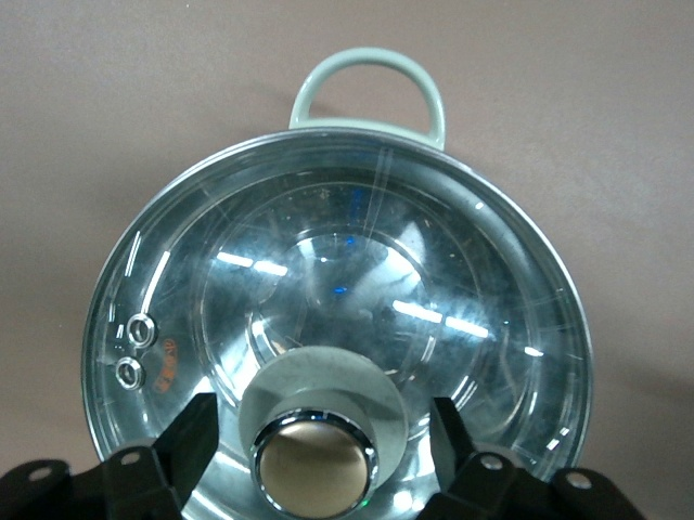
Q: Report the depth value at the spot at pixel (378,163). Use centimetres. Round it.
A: ~18 centimetres
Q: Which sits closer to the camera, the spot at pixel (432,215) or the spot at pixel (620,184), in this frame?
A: the spot at pixel (432,215)
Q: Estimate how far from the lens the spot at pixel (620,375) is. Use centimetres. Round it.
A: ~34 centimetres
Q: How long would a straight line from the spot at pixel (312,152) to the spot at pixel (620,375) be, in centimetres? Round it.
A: ~31 centimetres
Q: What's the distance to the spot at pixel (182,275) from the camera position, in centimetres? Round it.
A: ~20 centimetres
